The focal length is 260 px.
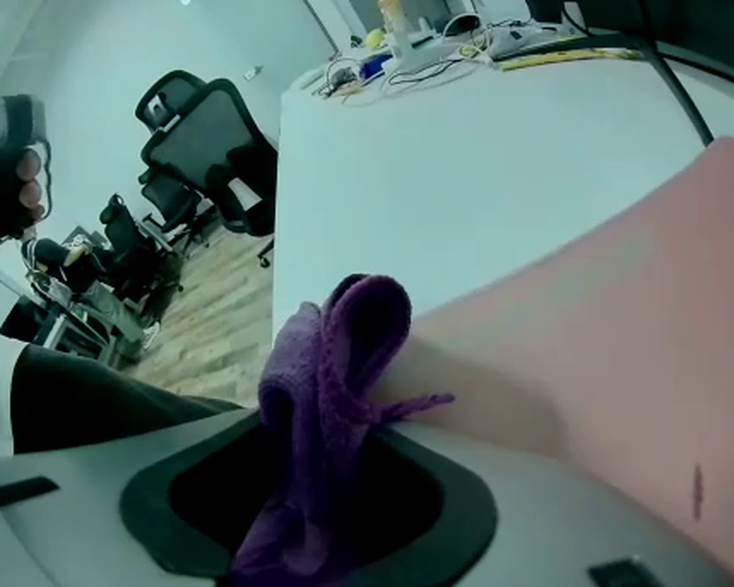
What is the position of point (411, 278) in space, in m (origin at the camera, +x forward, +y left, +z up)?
(0.160, -0.027, 0.009)

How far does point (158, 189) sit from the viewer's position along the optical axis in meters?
2.04

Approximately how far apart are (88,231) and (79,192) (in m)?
0.51

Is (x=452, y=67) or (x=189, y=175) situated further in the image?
(x=189, y=175)

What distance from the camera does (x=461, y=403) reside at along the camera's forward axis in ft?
0.36

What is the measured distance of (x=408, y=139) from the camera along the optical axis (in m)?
0.26

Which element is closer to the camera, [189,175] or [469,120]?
[469,120]

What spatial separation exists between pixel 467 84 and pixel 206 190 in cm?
115.5

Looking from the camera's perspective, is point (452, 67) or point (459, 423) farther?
point (452, 67)

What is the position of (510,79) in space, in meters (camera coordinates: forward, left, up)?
(0.256, -0.192, 0.260)

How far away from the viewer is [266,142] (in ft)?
3.04

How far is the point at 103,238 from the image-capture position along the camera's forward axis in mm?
1975

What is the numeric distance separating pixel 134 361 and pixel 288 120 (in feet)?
7.88

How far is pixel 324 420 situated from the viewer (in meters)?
0.08

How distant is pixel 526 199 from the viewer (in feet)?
0.51

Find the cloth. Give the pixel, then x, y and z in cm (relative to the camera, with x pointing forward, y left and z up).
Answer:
(339, 370), at (9.3, 1.0, -2.8)

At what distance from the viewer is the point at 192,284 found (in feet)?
6.33

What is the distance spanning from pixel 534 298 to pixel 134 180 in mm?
3366
